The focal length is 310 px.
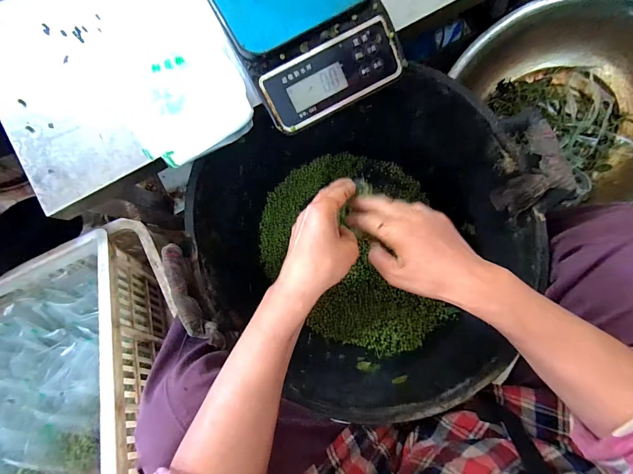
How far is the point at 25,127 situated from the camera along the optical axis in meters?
0.347

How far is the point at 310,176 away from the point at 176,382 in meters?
0.409

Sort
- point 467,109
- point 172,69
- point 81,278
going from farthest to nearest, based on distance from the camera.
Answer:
1. point 81,278
2. point 467,109
3. point 172,69

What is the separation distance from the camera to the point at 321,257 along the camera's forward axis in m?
0.281

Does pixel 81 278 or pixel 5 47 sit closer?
pixel 5 47

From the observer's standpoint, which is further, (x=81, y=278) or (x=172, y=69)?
(x=81, y=278)

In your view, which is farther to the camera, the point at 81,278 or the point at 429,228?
the point at 81,278

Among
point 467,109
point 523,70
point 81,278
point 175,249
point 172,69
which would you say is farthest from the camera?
point 523,70

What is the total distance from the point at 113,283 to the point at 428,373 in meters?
0.476

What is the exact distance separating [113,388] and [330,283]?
300 mm

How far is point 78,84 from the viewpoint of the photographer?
1.137 feet

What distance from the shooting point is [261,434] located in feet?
0.855

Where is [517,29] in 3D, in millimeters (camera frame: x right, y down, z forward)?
(312, -322, 488)

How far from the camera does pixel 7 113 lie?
0.348 m

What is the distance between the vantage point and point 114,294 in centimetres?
44.7

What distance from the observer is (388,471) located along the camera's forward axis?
371 mm

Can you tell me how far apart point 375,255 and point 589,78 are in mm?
515

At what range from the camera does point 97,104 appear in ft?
1.119

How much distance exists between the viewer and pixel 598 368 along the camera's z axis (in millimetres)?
242

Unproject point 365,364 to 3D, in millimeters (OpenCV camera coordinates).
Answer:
(76, 197, 488)

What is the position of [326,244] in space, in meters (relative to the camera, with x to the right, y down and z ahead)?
(0.009, 0.007, 0.288)

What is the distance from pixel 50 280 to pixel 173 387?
0.366 m

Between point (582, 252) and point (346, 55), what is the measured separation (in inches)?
13.27
